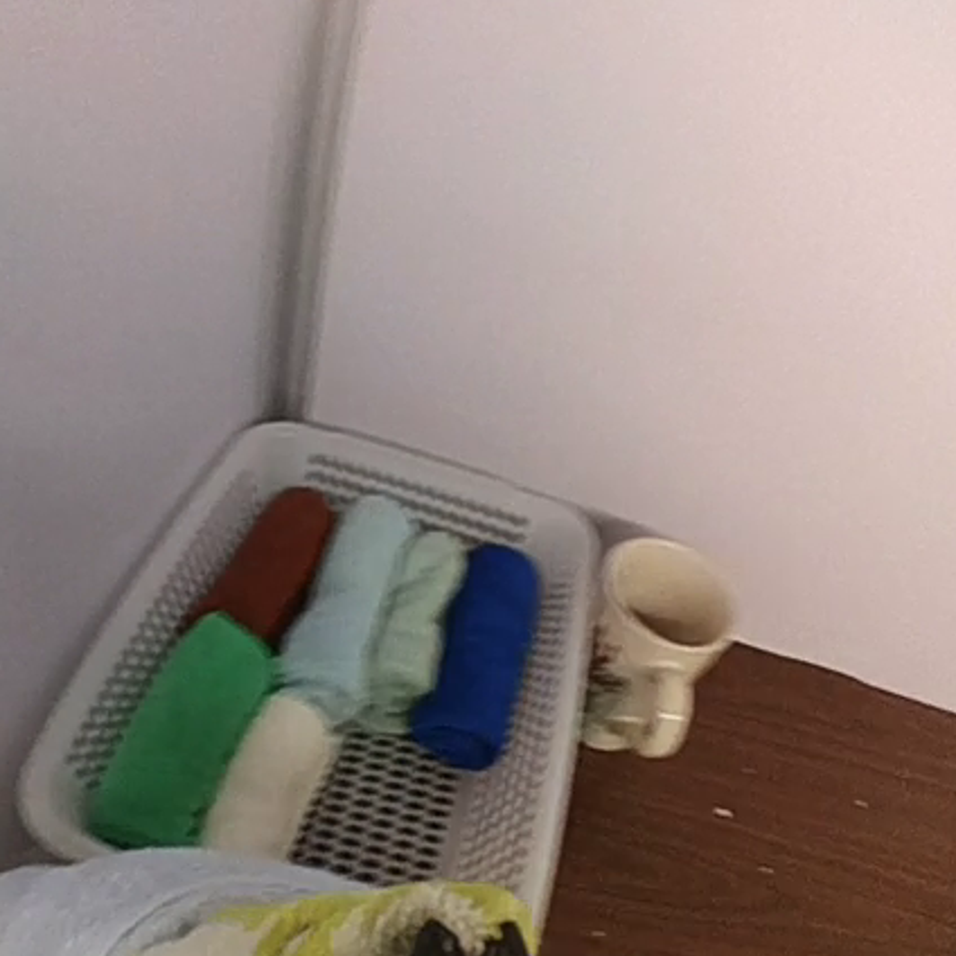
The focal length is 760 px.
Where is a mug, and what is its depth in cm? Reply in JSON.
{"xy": [639, 695], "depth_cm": 46.9}
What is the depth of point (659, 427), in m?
0.530
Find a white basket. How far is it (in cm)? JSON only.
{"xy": [393, 819], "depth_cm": 45.8}
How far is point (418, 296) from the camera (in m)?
0.503
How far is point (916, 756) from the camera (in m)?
0.590
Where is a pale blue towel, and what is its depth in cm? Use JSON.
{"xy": [323, 661], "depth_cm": 45.1}
